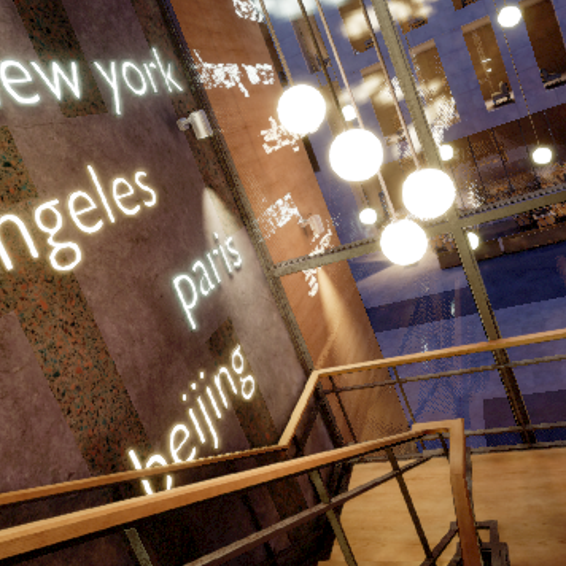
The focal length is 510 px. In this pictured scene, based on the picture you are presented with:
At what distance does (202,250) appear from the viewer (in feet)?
14.9

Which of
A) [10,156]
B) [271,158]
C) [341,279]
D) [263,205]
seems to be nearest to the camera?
[10,156]

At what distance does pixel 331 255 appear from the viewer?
17.3 feet

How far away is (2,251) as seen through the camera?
8.75ft

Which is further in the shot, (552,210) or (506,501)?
(552,210)

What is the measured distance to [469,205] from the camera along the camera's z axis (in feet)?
78.7

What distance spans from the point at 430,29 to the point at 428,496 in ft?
60.6

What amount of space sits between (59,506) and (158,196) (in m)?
2.31

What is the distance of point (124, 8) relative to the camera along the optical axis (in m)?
4.23

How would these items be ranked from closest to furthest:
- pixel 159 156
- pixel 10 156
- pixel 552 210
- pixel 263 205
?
pixel 10 156, pixel 159 156, pixel 263 205, pixel 552 210

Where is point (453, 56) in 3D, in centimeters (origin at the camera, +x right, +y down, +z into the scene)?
(650, -875, 1902)

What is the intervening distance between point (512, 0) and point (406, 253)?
789 inches

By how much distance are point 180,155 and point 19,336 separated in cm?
241

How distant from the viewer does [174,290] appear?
4027mm

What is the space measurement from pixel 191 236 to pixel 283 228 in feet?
6.94

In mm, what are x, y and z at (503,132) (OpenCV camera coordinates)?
(11069, -7756, 25835)

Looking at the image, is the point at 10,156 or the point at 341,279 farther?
the point at 341,279

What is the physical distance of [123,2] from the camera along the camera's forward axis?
4.23 meters

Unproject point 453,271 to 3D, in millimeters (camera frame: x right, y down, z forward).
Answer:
(5724, -530, 17800)

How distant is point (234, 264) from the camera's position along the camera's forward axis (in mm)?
4966

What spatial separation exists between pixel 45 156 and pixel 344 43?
64.0 feet

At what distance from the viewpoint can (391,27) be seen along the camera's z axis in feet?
14.0
